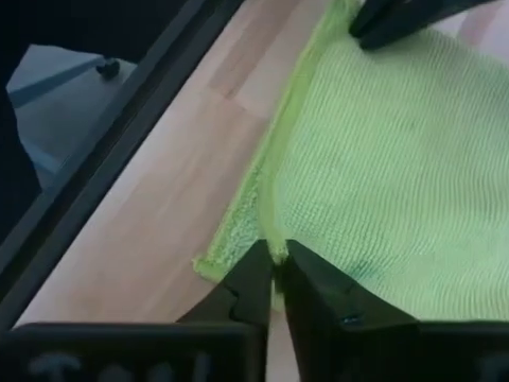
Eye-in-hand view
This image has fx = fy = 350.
**Is the lime towel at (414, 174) inside 30 mm of the manipulator's finger tips?**
No

